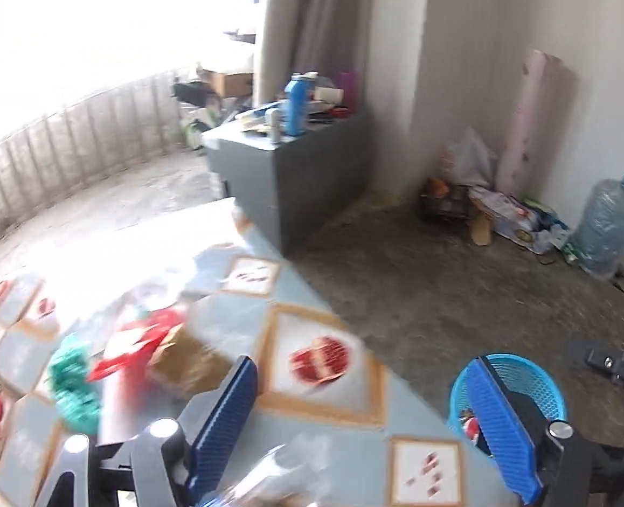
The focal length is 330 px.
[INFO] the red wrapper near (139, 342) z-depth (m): 0.268
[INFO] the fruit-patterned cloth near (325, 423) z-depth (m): 0.260
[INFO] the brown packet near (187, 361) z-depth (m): 0.262
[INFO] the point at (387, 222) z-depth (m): 1.279
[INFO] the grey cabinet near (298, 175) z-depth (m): 1.024
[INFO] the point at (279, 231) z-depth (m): 1.062
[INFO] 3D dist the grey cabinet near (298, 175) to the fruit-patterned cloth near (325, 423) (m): 0.860
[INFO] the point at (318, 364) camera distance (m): 0.308
